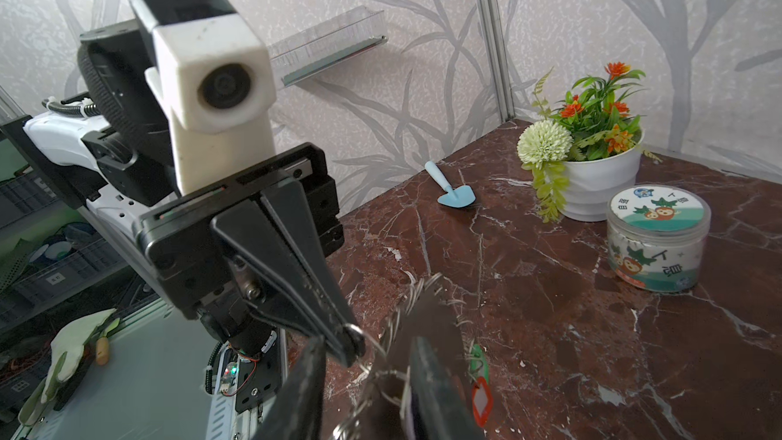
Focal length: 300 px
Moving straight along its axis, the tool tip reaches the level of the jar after 20.7cm.
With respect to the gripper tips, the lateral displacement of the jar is 32.5cm right.
